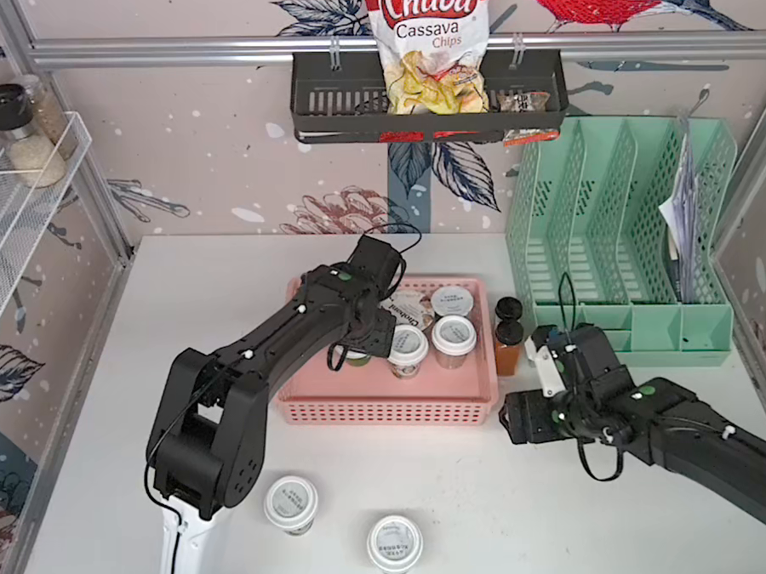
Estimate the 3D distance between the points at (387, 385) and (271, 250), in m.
0.400
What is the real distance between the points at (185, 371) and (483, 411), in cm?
50.7
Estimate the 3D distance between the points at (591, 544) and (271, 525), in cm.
44.7
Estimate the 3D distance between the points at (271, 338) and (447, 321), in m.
0.456
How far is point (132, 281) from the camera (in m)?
1.202
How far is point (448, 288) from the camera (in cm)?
107.7
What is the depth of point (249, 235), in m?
1.262
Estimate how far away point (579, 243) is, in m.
1.237
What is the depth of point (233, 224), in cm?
124.2
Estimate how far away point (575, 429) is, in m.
0.732
